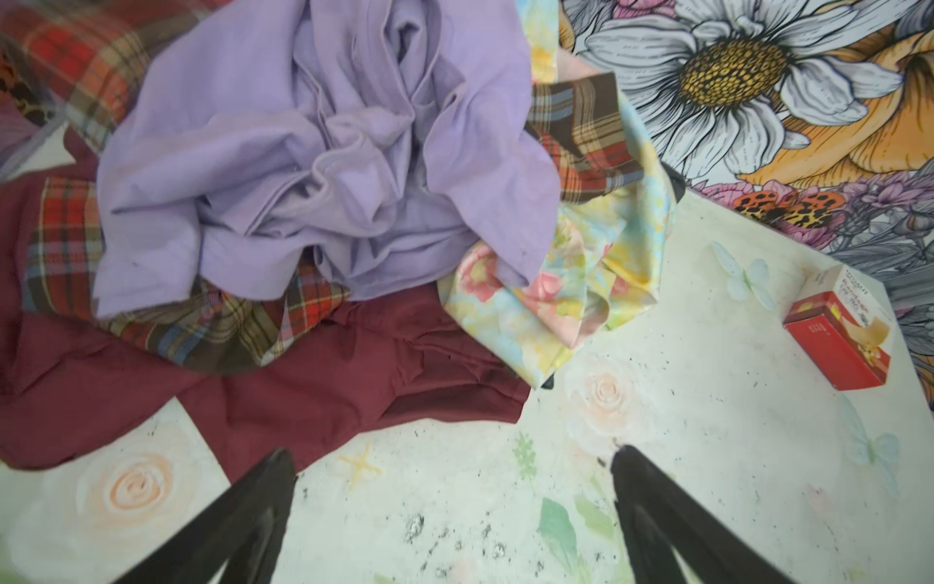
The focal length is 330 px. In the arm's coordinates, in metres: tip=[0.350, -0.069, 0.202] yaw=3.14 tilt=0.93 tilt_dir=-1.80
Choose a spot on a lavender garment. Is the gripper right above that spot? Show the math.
Lavender garment: at (326, 124)
Where the gripper would land: (383, 453)
Offset right in the image ≈ -0.059 m
Offset up in the image ≈ 0.153 m
Image right, in the arm's axes = (cos(yaw), sin(yaw)) = (cos(3.14), sin(3.14)) = (-1.000, 0.002)
Image up, in the arm's axes = (-sin(yaw), cos(yaw)) = (-0.002, -1.000)
Move = offset right · image right + offset up · image up = -0.059 · (-1.000, 0.002) + 0.153 · (-0.002, -1.000) = (0.059, -0.153) m
New position = tip + move = (0.350, -0.069) + (0.059, -0.153) = (0.409, -0.222) m
Length of the move = √(0.059² + (-0.153)²) = 0.164 m
Lined up (within 0.02 m)? 0.164 ≥ 0.02, so no
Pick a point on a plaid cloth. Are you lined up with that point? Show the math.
Plaid cloth: at (575, 120)
Where the gripper would land: (383, 453)
Offset right in the image ≈ 0.144 m
Offset up in the image ≈ 0.262 m
Image right, in the arm's axes = (cos(yaw), sin(yaw)) = (cos(3.14), sin(3.14)) = (-1.000, 0.002)
Image up, in the arm's axes = (-sin(yaw), cos(yaw)) = (-0.002, -1.000)
Move = offset right · image right + offset up · image up = 0.144 · (-1.000, 0.002) + 0.262 · (-0.002, -1.000) = (-0.145, -0.262) m
New position = tip + move = (0.350, -0.069) + (-0.145, -0.262) = (0.205, -0.331) m
Length of the move = √((-0.145)² + (-0.262)²) = 0.299 m
Lined up (within 0.02 m)? 0.299 ≥ 0.02, so no
